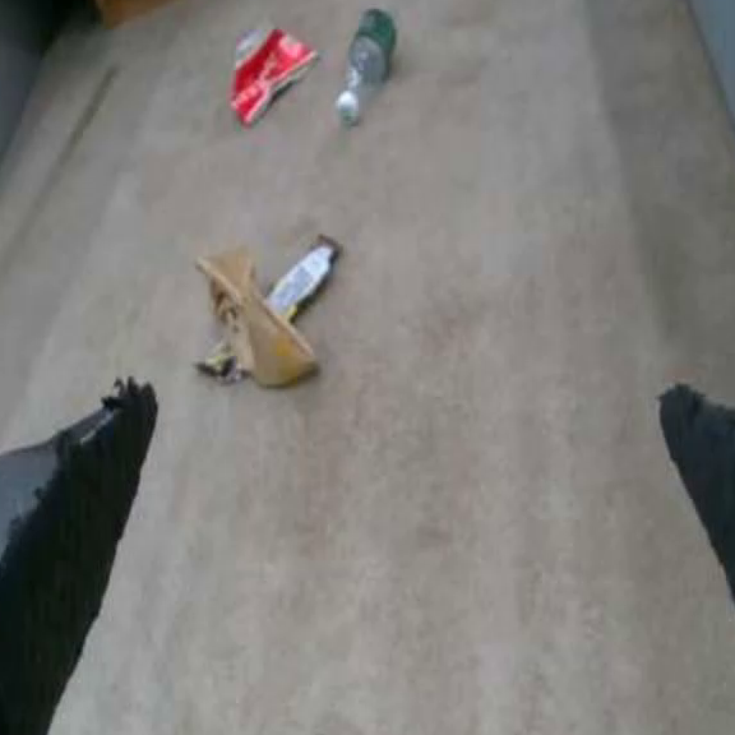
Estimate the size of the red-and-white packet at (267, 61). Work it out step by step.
Real size ~ 14.2 cm
Opposite edges: (231, 96), (293, 37)
Apparent size = sqrt((293 - 231)**2 + (96 - 37)**2) = 86 px
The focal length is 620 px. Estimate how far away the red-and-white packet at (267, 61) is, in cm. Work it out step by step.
Distance from the camera = focal length * real size / apparent size = 620 * 14.2 / 86 = 102.4 cm
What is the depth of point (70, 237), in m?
1.032
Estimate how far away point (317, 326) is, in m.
0.715
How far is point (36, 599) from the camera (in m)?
0.081
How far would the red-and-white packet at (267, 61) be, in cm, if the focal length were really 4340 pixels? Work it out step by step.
Distance from the camera = focal length * real size / apparent size = 4340 * 14.2 / 86 = 716.6 cm
